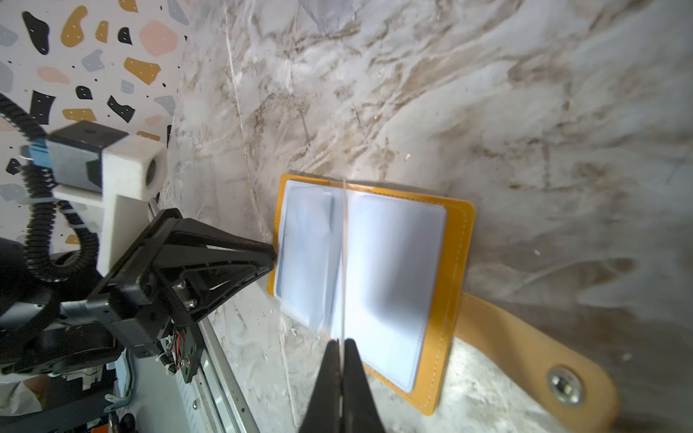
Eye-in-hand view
pixel (394, 345) observed depth: 135 millimetres.
d(pixel (174, 418), pixel (109, 214)): 387 millimetres.
extra camera distance pixel (52, 76) compared to pixel (576, 37): 311 millimetres.
sensor-to-pixel (174, 418) distance: 372 millimetres.
